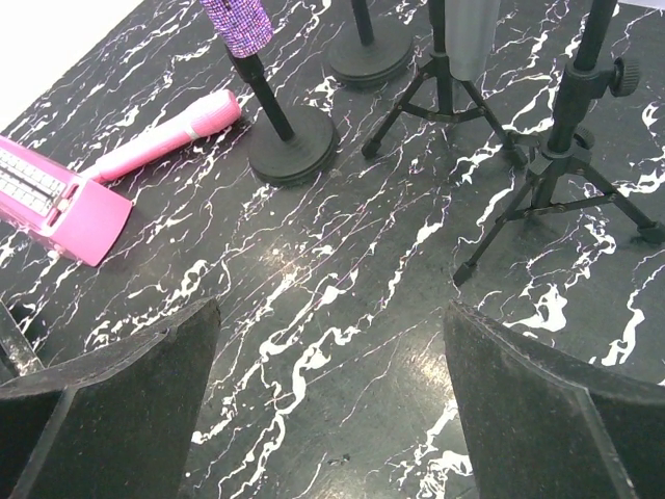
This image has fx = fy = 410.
Query: Report the depth value at the spot at pixel [483, 299]. In m, please. Leave out the unit.
Result: 0.346
Query: Report the depth value at the spot at pixel [227, 353]. In m, please. Leave out the unit.
Result: 0.391
Query: Report the depth value at the spot at pixel [209, 72]. In m, please. Leave out the unit.
Result: 0.596
Query: Report the depth value at the spot at pixel [455, 116]. In m, please. Leave out the unit.
Result: 0.404
Query: Report the depth value at the spot at pixel [363, 90]. In m, please. Leave out the unit.
Result: 0.492
Query: Report the depth value at the spot at pixel [543, 318]. In m, please. Leave out the unit.
Result: 0.326
